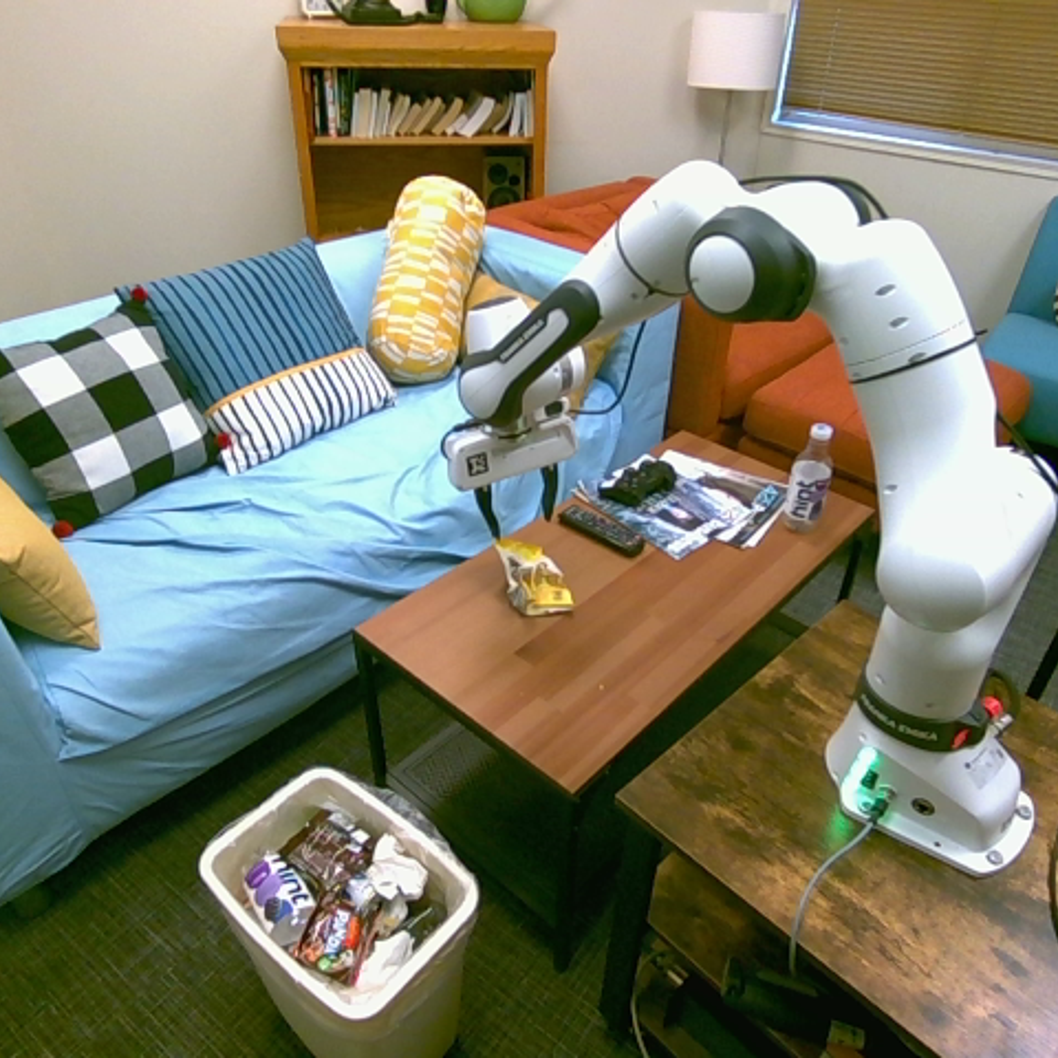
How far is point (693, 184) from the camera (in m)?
0.837
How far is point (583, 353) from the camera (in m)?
1.129
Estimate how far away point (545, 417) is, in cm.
124.0
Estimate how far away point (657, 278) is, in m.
0.903
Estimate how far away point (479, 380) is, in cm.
105.9
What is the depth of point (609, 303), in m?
0.937
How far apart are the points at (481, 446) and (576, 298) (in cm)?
34.1
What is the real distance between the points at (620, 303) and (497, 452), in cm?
37.0
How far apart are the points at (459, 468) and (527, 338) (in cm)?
28.7
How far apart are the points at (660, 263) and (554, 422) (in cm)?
39.8
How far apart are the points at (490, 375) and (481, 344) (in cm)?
12.8
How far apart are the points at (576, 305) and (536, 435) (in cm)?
34.5
